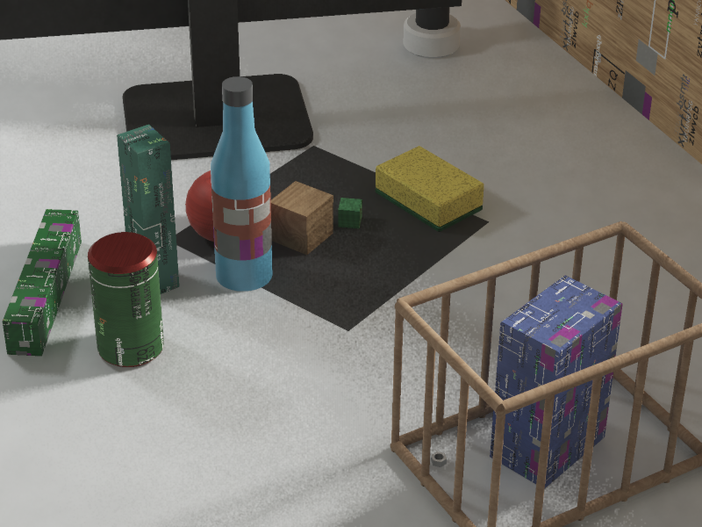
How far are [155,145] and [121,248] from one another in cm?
11.4

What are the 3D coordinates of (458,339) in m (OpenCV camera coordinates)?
(0.108, 0.077, 1.642)

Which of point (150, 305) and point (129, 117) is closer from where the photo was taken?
point (150, 305)

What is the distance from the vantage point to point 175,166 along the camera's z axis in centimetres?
189.8

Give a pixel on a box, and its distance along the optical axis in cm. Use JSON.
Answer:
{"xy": [42, 283], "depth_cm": 164.0}

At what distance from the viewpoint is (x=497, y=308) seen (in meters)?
1.684

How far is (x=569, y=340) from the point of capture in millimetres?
1388

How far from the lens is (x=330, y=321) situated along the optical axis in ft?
5.459

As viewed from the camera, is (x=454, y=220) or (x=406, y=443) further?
(x=454, y=220)

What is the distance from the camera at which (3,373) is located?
5.224ft

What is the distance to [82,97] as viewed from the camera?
202.3 centimetres

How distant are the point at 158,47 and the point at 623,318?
2.555 ft

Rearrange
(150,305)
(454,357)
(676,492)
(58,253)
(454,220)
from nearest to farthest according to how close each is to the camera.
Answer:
(454,357) < (676,492) < (150,305) < (58,253) < (454,220)

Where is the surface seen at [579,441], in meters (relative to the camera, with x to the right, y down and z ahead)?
(0.208, 0.162, 1.484)

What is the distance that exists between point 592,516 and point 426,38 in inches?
33.00

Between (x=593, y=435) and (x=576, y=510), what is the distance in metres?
0.088

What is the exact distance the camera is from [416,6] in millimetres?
1936

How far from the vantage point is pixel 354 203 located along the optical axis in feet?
5.892
